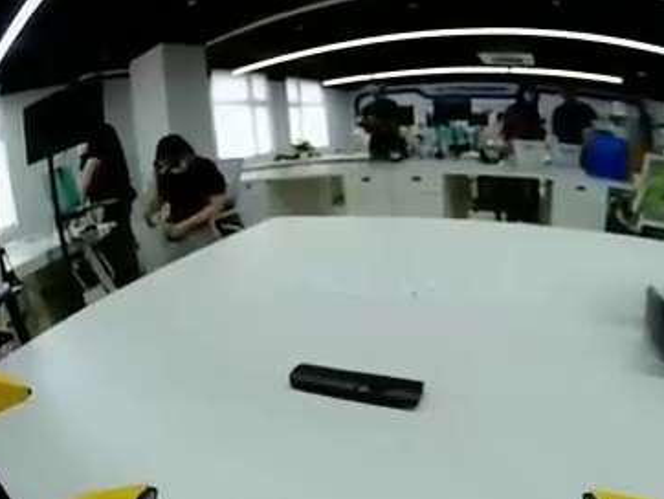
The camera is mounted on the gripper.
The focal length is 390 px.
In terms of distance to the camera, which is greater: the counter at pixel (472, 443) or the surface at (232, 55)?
Looks like the surface at (232, 55).

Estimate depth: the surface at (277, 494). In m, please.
Depth: 0.271 m.

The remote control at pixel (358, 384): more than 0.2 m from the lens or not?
Yes

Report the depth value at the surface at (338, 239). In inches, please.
It's roughly 40.2 in from the lens.

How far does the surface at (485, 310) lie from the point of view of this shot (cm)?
The camera is 54.6 cm from the surface at (485, 310).

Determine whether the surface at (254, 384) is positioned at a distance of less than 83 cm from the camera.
Yes

